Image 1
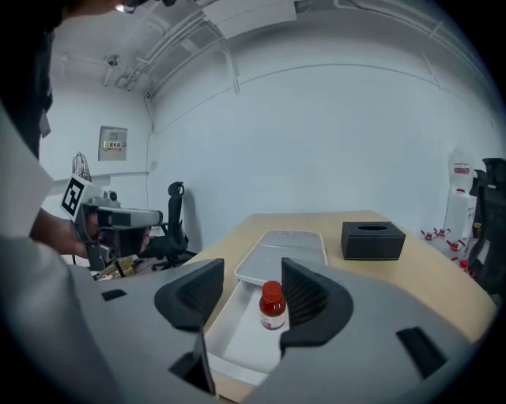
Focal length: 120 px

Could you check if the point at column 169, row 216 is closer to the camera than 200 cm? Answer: yes
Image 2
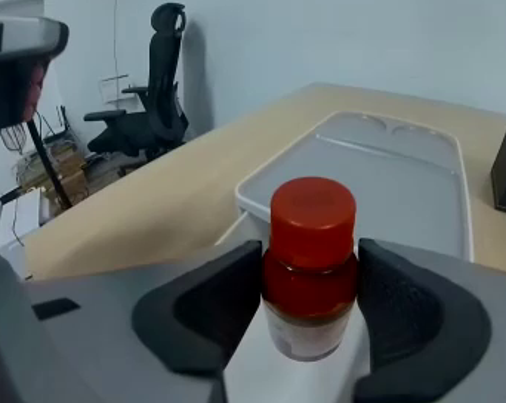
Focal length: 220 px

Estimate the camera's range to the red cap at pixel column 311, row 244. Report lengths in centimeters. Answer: approximately 7.8 cm
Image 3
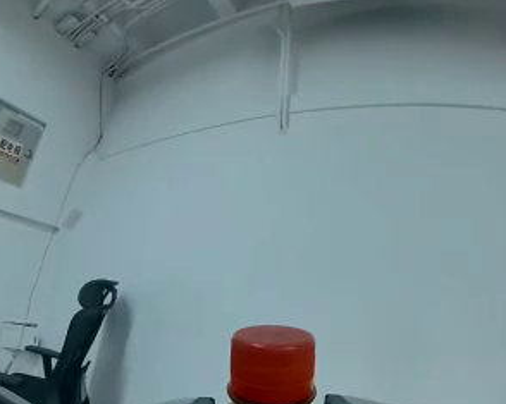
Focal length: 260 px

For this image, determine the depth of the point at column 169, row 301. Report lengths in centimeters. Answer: approximately 121.8 cm
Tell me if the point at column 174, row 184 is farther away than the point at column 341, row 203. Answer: yes
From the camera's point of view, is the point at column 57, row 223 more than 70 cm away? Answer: yes
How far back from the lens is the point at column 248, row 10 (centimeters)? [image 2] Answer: approximately 87.1 cm
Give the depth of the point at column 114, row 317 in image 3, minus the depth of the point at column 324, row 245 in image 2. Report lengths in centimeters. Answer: 128.2 cm
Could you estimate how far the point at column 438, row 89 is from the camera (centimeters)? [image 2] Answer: approximately 56.6 cm
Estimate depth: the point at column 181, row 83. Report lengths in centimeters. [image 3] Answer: approximately 193.7 cm
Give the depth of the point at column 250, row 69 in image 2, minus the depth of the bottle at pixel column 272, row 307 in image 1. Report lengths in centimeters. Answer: 91.6 cm
